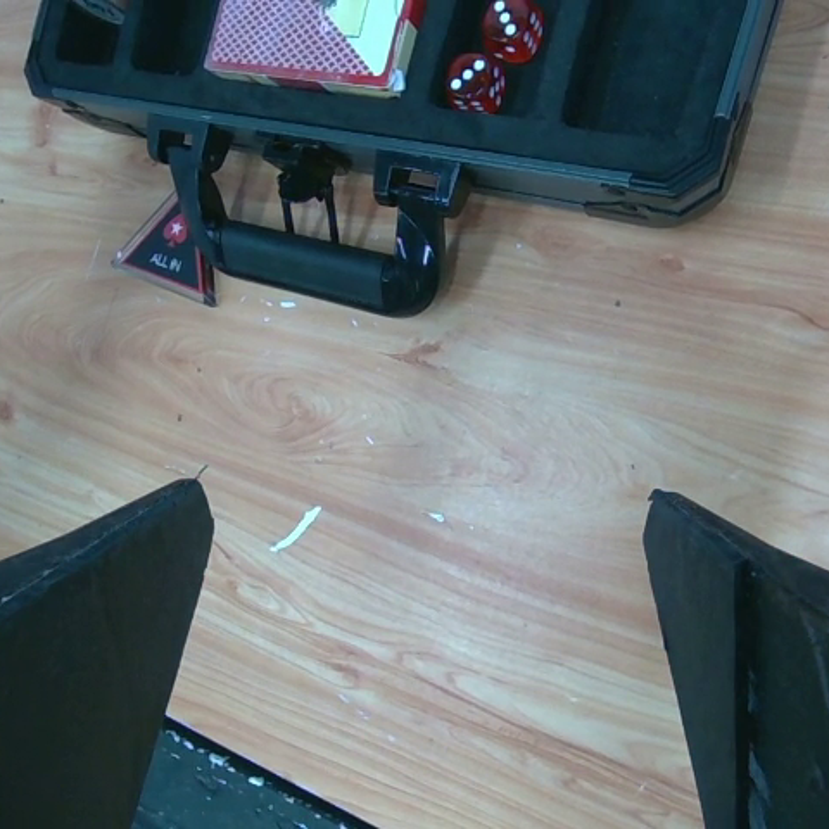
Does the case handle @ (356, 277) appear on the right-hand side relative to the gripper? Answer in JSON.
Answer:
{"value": false}
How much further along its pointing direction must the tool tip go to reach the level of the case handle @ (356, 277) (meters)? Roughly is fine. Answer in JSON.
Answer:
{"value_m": 0.16}
